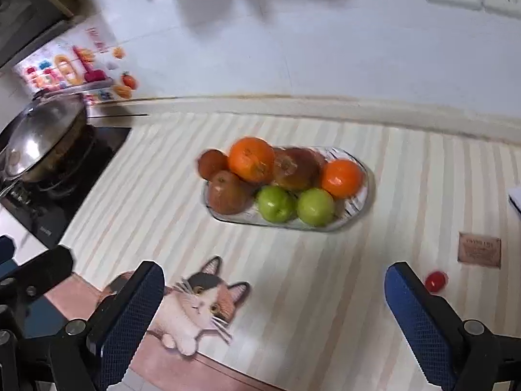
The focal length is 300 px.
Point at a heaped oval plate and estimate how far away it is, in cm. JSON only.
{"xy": [348, 208], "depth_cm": 42.5}
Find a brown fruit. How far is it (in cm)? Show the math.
Location: (212, 161)
Endpoints: (198, 171), (225, 154)
Size in pixels = √((225 − 198)² + (171 − 154)²) = 32 px
Physical size ≈ 5.3 cm
Depth = focal length × physical size ÷ size in pixels = 300 × 5.3 ÷ 32 = 49.7 cm
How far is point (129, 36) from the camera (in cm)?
56.6
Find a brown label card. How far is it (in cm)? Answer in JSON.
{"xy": [480, 250], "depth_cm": 34.5}
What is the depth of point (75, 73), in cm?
74.4
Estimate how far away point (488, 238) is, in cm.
35.1
